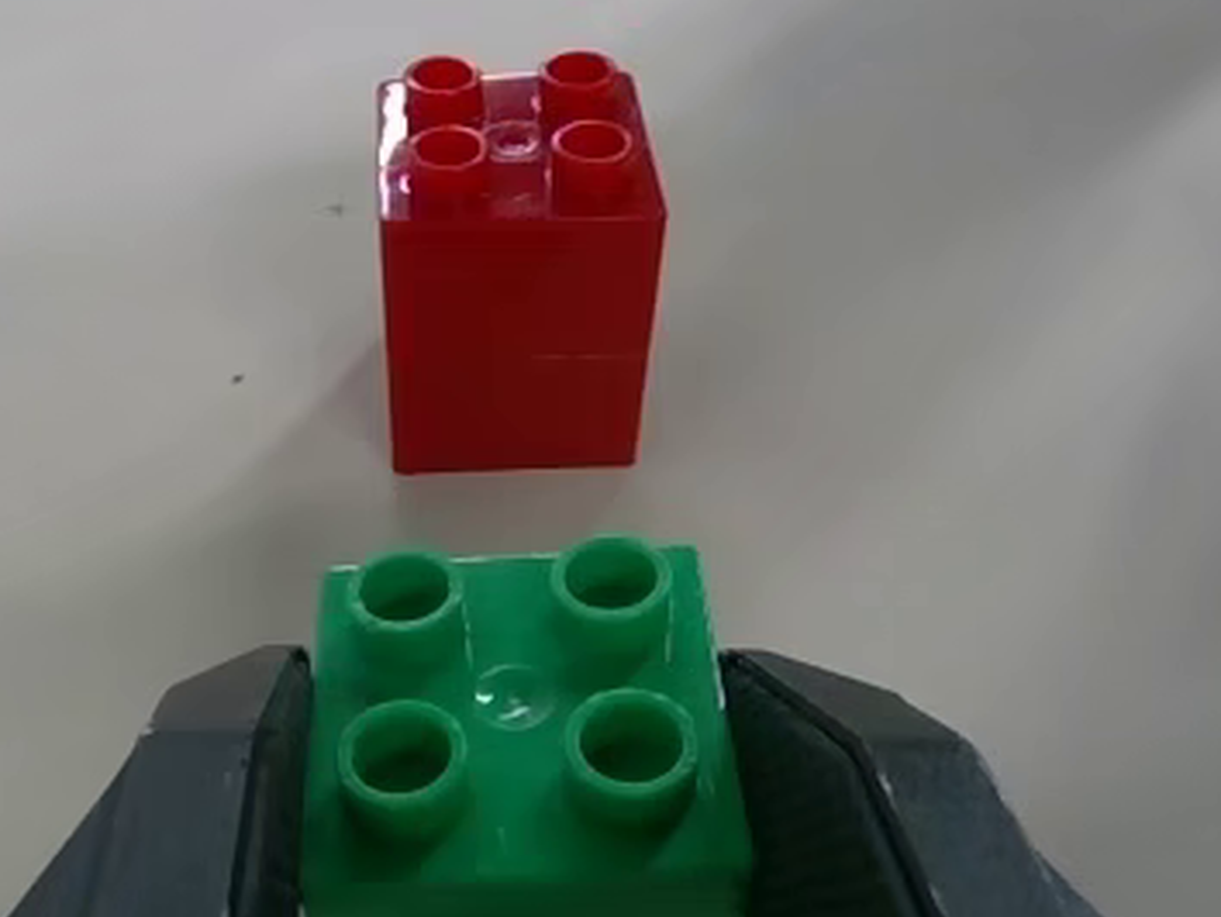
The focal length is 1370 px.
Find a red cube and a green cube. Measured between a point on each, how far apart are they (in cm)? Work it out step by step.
Red cube: pixel (515, 194), depth: about 14.9 cm
Green cube: pixel (525, 804), depth: about 9.4 cm
Gap across the image: about 5.9 cm
Depth gap = 14.9 - 9.4 = 5.5 cm
Distance = sqrt(gap across the image^2 + depth gap^2) = sqrt(5.9^2 + 5.5^2) = 8.1 cm
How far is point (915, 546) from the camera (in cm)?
15.4
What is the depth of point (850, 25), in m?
0.234
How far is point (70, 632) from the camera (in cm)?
15.8
